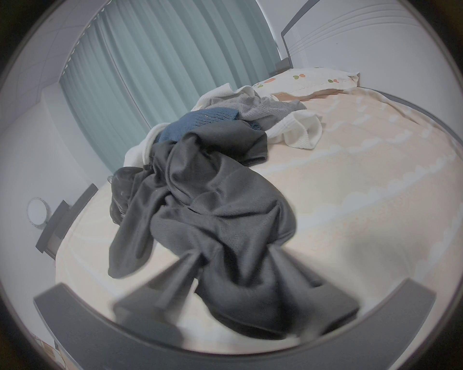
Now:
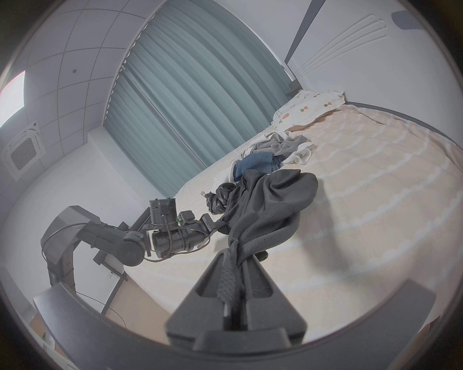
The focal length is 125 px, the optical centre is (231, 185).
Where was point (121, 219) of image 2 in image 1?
[61, 197]
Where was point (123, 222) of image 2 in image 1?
[63, 201]
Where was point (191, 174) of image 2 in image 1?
hidden
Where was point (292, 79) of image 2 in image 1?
[282, 58]
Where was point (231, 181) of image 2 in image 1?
[147, 162]
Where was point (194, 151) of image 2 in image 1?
[149, 122]
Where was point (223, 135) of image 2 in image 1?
[185, 106]
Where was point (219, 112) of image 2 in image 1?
[185, 77]
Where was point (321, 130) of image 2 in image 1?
[326, 105]
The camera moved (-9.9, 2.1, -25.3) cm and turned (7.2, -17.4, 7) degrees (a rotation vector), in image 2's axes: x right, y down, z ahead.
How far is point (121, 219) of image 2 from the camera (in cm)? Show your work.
Match in image 1: (61, 197)
Lens distortion: too large to triangulate
Depth ≈ 214.2 cm
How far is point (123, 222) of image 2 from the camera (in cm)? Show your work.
Match in image 1: (63, 201)
Lens distortion: too large to triangulate
Depth ≈ 199.1 cm
